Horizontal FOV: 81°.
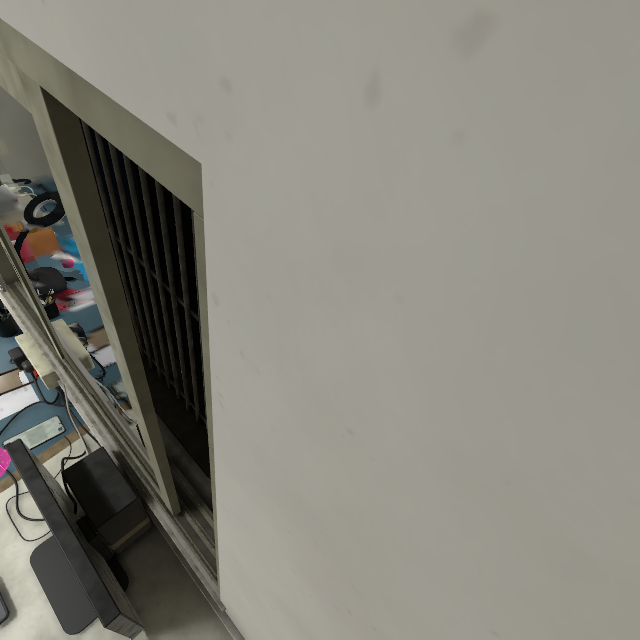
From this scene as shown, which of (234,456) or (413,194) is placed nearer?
(413,194)

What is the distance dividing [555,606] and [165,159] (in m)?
0.192

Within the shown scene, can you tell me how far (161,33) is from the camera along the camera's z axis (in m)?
0.103

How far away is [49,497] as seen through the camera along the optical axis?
0.759 metres

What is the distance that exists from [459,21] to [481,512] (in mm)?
109

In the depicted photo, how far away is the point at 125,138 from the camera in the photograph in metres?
0.164

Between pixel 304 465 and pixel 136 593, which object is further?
pixel 136 593

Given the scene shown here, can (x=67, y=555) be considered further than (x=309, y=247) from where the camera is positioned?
Yes

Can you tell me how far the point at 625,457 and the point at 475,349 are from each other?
0.103ft

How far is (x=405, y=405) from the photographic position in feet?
0.336

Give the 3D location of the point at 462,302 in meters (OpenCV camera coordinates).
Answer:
(0.029, -0.004, 0.076)

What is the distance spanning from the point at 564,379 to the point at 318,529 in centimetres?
16.4

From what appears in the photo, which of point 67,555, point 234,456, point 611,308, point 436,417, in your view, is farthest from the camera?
point 67,555

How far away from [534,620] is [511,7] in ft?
0.470

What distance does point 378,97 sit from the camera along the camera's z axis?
69 millimetres

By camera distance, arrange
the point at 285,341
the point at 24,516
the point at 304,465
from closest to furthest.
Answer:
the point at 285,341 < the point at 304,465 < the point at 24,516

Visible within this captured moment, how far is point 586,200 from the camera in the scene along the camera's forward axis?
55 millimetres

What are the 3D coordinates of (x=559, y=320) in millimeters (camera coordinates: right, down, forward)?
(42, 0, 65)

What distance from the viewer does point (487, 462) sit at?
0.091 metres

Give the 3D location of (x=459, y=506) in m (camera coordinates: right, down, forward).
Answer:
(0.040, 0.053, 0.106)

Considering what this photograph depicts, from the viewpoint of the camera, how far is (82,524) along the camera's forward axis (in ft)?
2.752

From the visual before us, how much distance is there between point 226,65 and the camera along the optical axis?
0.301 feet

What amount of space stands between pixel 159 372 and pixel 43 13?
1.054 m
